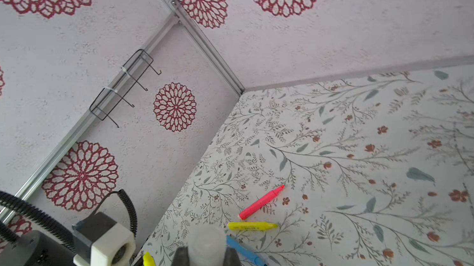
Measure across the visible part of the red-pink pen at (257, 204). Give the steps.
True size ≈ 11.9 cm
Edges: (240, 217), (284, 185)
Size in the image = √((284 - 240)² + (217 - 185)²) = 54 px
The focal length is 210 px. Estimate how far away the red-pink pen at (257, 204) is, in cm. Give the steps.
Distance = focal length · true size / size in the image = 210 · 11.9 / 54 = 46.3 cm
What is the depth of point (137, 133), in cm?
73.6
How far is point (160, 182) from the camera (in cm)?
79.5
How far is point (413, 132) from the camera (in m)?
0.350
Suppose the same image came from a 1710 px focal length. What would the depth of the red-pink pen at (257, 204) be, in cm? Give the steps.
Distance = focal length · true size / size in the image = 1710 · 11.9 / 54 = 376.8 cm
